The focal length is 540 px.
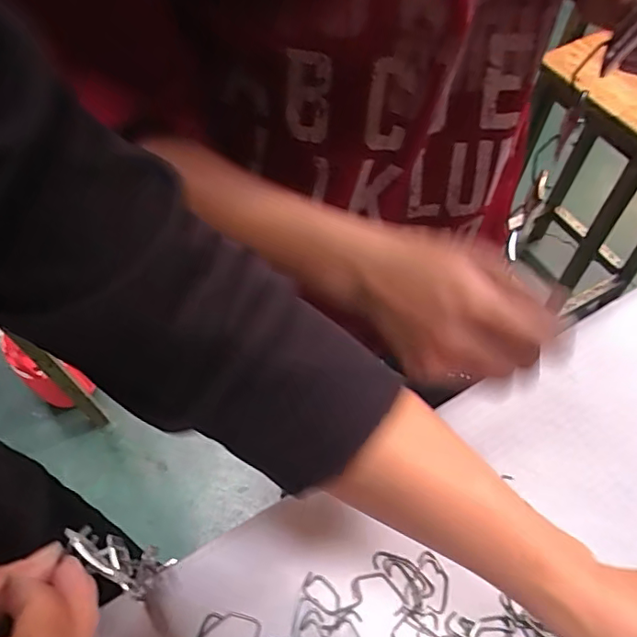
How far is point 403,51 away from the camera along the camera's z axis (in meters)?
0.31

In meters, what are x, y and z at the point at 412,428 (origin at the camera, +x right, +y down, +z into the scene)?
(0.044, 0.052, 0.247)

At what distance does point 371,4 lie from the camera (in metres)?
0.29

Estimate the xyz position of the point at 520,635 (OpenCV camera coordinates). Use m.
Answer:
(0.133, 0.209, 0.340)

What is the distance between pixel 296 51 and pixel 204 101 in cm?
7.3

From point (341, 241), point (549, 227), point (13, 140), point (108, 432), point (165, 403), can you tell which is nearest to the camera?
point (13, 140)

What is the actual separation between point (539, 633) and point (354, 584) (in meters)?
0.12

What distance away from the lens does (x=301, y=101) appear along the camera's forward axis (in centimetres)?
35.1

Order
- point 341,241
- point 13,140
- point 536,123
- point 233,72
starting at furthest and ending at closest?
point 536,123 → point 233,72 → point 341,241 → point 13,140

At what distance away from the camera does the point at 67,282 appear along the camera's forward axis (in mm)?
184

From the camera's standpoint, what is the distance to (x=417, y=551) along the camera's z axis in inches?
14.55

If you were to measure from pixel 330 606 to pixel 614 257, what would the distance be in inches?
47.84

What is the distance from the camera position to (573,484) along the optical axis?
15.55 inches

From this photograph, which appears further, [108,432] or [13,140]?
[108,432]

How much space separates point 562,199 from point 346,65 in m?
1.16

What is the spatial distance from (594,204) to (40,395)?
4.416ft

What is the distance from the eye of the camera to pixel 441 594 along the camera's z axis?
1.166 feet

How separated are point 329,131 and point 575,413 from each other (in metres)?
0.29

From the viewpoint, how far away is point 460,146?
14.40 inches

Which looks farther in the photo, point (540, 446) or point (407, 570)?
point (540, 446)

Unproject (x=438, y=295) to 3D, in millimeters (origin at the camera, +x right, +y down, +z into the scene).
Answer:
(62, -11, 278)

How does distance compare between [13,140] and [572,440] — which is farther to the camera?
[572,440]

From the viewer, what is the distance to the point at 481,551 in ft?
0.81
